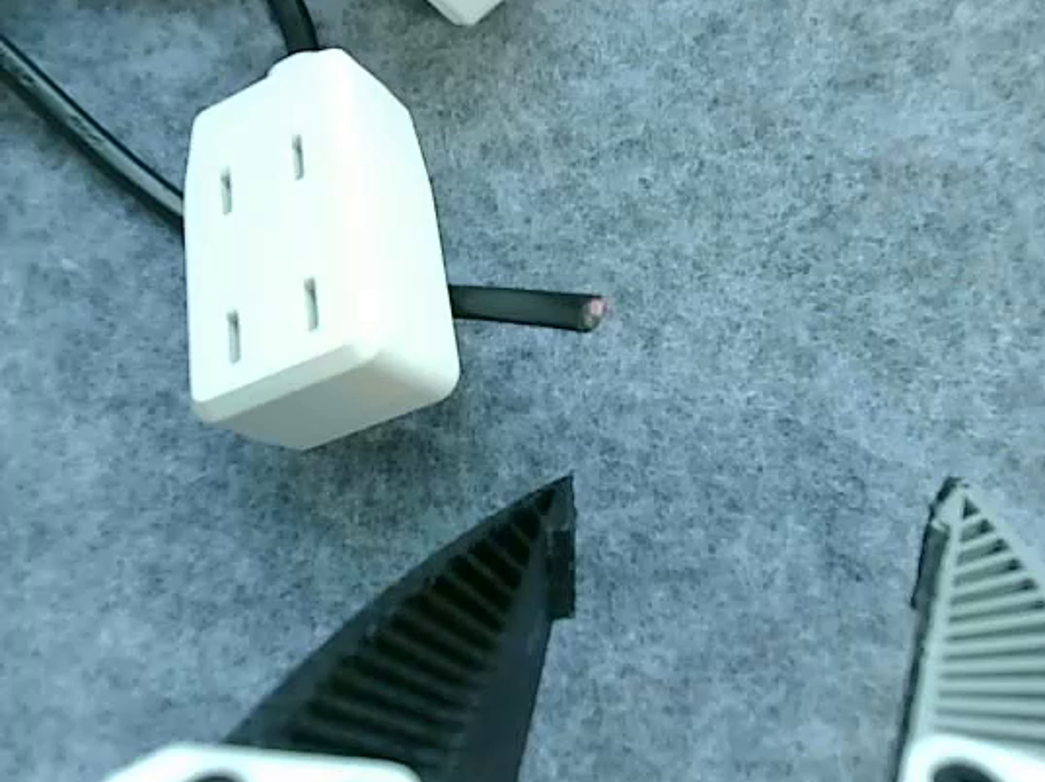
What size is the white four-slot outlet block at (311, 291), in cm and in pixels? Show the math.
Real size ≈ 4.6 cm
Edge pixels: (276, 65), (334, 438)
Size in pixels = √((334 − 276)² + (438 − 65)²) = 377 px
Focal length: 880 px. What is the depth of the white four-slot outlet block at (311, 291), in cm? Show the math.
Depth = focal length × real size / size in pixels = 880 × 4.6 / 377 = 10.7 cm
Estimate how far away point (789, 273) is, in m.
0.13
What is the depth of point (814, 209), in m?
0.13
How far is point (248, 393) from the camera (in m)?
0.10
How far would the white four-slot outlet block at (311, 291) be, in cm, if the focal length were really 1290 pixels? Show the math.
Depth = focal length × real size / size in pixels = 1290 × 4.6 / 377 = 15.7 cm
